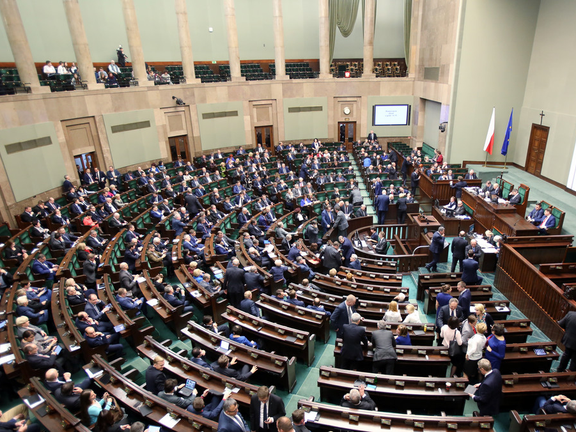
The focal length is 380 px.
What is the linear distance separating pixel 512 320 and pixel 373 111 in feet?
56.9

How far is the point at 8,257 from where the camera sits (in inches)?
367

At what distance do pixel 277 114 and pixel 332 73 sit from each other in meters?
4.22

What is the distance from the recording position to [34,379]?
17.0 ft

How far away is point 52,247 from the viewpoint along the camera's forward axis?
969 centimetres

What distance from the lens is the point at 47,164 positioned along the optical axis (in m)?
13.5

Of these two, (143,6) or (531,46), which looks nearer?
(531,46)

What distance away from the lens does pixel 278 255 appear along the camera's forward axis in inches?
356

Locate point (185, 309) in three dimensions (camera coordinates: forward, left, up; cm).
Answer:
(759, 195, -180)

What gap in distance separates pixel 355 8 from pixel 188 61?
9.72 meters

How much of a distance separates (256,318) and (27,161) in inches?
410

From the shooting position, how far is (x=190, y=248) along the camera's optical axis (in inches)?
385

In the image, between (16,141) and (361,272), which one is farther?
(16,141)

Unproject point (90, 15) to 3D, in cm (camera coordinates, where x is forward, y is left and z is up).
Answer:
(1876, 912, 934)

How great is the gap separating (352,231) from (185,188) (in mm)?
6433

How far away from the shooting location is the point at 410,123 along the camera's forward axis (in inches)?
863

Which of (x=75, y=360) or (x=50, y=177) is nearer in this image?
(x=75, y=360)

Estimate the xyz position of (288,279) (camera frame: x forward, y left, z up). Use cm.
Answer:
(872, -4, -144)

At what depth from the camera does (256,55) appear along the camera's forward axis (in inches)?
923

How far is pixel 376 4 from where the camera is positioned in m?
22.7

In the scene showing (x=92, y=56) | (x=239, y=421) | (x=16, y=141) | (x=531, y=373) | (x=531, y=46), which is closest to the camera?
(x=239, y=421)

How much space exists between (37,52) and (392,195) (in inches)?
635

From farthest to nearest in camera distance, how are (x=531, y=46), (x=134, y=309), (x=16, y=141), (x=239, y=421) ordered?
1. (x=531, y=46)
2. (x=16, y=141)
3. (x=134, y=309)
4. (x=239, y=421)
